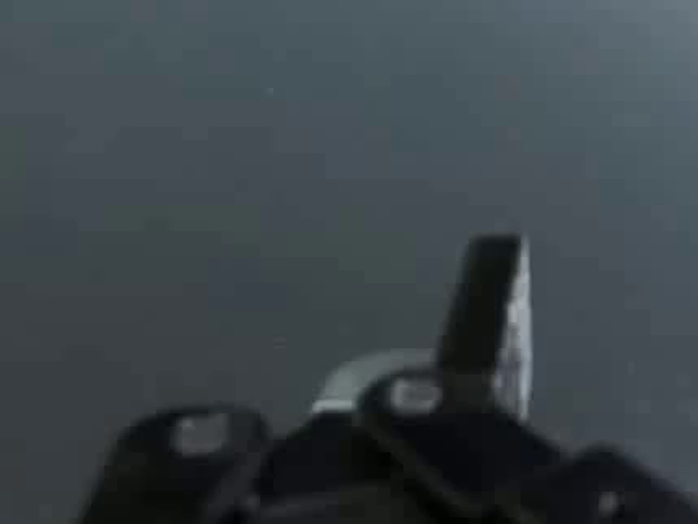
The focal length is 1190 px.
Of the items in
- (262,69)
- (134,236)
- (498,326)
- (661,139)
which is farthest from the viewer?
(134,236)

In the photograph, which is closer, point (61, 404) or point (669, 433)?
point (669, 433)

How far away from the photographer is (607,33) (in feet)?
1.823

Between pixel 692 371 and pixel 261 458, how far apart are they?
0.519 metres

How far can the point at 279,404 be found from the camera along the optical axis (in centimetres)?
65.9

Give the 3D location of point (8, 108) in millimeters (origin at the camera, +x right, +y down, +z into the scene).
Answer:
(-163, -78, 642)

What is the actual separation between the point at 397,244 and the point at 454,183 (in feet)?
0.144

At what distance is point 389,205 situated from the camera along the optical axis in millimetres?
610

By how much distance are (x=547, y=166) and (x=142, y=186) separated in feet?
0.669

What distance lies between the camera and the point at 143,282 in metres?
0.655

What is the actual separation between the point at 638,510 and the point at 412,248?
20.60 inches

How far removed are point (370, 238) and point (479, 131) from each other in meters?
0.079

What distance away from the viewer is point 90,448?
693 millimetres

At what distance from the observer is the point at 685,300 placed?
23.12 inches

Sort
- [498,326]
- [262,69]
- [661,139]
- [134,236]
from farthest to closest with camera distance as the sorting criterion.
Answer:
[134,236]
[262,69]
[661,139]
[498,326]

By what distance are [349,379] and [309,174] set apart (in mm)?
107

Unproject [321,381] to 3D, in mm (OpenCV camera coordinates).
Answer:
(-12, 61, 649)

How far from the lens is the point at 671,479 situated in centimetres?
61.9

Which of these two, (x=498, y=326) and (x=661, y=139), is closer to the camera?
(x=498, y=326)

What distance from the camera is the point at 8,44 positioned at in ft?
2.073

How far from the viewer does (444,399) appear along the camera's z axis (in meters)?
0.118

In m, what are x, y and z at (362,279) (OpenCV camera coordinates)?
(0.008, 0.008, 0.626)
